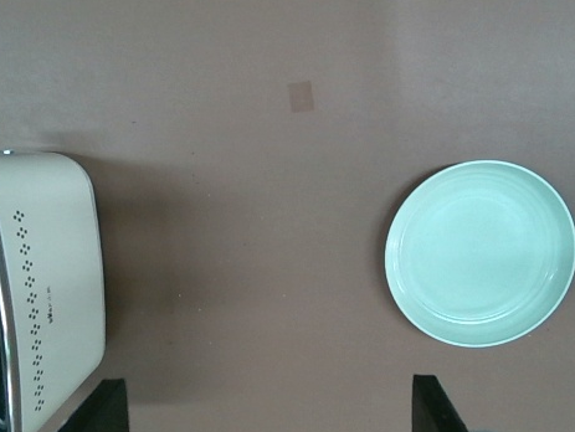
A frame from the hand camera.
What's the spatial distance between the spot at pixel (14, 312) and the spot at pixel (325, 85) in cm? ~34.2 centimetres
Could you work out the distance between the spot at pixel (394, 55) and the spot at pixel (373, 45) in cm? ~2.4 centimetres
Work out how far the spot at pixel (268, 88) is from the camera's viewpoint. Give it in cm. ~49.2 centimetres
depth check: the spot at pixel (14, 312) vs the spot at pixel (465, 132), which is farther the spot at pixel (465, 132)
What distance separates the spot at pixel (373, 45) from the camera in cm? ~48.1 centimetres
How far does the spot at pixel (394, 55) lie from the point of view of this shot in cm? ~48.1 centimetres
how far away is the spot at pixel (302, 376) from the camera in this shot
Give it in cm. ~54.3 centimetres
